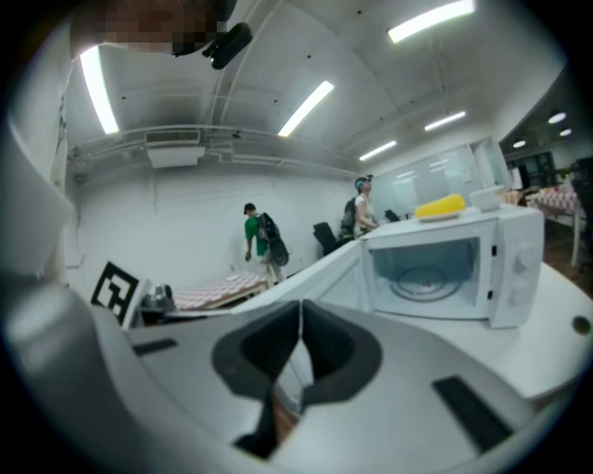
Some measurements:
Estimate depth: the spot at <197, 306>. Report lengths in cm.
~78.2 cm
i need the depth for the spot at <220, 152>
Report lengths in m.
~2.269 m
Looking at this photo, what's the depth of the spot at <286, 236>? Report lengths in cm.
~336.6 cm
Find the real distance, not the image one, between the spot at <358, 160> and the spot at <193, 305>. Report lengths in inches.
~259.5 in
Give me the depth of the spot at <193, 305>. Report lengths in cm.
~80.3 cm
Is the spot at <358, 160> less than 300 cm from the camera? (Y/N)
N
